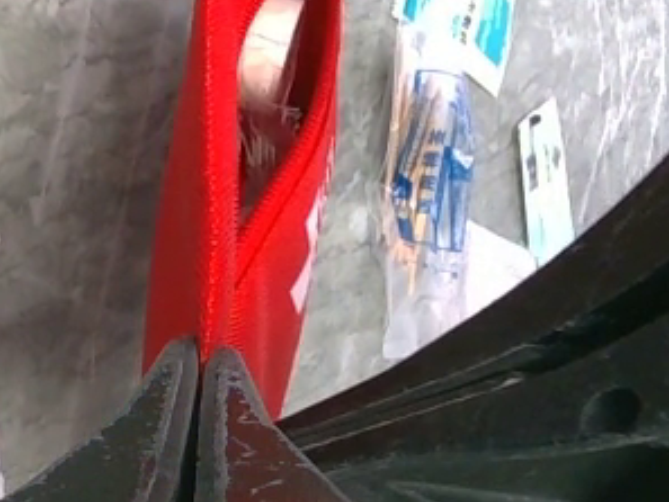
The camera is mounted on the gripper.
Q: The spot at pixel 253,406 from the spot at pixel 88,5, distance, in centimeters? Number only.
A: 17.3
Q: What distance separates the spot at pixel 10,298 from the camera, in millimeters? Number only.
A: 231
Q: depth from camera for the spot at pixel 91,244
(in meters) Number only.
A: 0.252
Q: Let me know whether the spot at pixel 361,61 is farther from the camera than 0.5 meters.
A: Nope.
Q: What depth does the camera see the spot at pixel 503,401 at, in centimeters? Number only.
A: 15.0
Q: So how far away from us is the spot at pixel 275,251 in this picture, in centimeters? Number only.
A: 19.0
